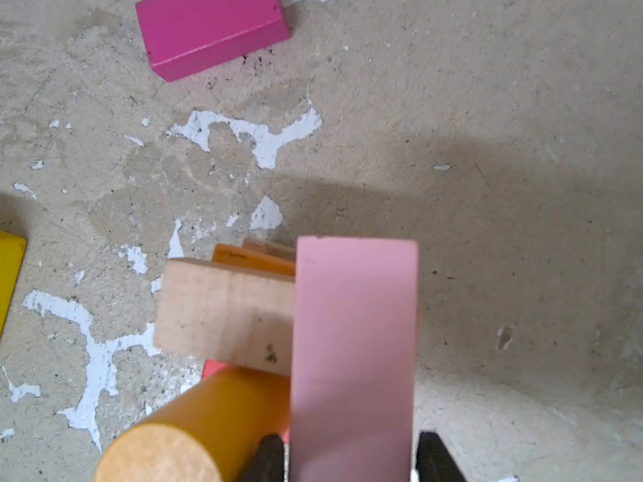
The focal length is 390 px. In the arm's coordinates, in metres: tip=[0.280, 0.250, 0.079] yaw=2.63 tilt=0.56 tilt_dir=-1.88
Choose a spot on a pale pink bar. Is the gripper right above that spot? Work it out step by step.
Pale pink bar: pixel (351, 373)
Going straight down, the gripper lands at: (343, 459)
Offset right in the image: about 0.003 m
Offset up in the image: about 0.021 m
Image right, in the arm's axes = (cos(yaw), sin(yaw)) = (cos(2.63), sin(2.63)) = (-0.872, 0.490)
Image up, in the arm's axes = (-sin(yaw), cos(yaw)) = (-0.490, -0.872)
Move = offset right * image right + offset up * image up = 0.003 * (-0.872, 0.490) + 0.021 * (-0.490, -0.872) = (-0.013, -0.017) m
New position = tip + move = (0.280, 0.250) + (-0.013, -0.017) = (0.267, 0.233) m
Distance to move = sqrt((-0.013)^2 + (-0.017)^2) = 0.021 m
Lined up (within 0.02 m)? 0.021 >= 0.02, so no
